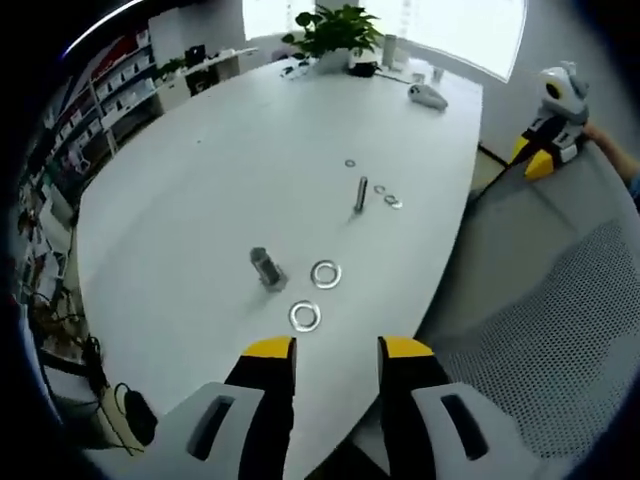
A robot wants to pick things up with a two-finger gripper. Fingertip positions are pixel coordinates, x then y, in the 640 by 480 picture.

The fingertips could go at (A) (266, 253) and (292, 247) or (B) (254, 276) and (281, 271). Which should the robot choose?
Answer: B

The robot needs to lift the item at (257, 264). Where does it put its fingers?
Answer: [[251, 279], [282, 258]]

